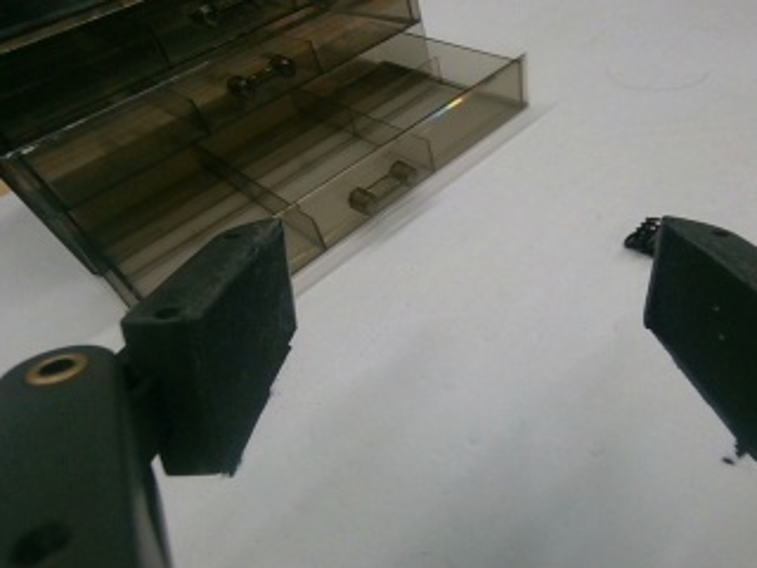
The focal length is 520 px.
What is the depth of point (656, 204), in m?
0.221
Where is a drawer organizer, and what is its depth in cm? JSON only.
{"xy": [173, 121], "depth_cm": 24.5}
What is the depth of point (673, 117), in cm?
26.5
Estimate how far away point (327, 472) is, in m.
0.159
